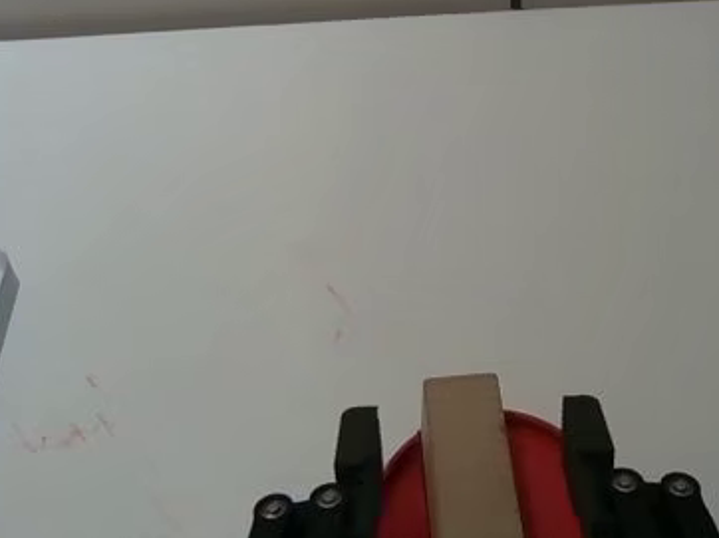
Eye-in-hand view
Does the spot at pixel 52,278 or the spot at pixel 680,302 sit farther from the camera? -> the spot at pixel 52,278
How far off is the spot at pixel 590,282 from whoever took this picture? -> 242 mm
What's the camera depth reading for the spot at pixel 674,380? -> 223 mm
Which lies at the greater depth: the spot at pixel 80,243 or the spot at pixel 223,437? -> the spot at pixel 80,243
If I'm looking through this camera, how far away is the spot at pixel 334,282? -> 255 mm
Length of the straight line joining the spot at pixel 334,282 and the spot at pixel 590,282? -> 82 mm
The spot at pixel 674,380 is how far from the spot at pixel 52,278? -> 201 mm
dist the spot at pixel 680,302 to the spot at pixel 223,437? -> 144 mm
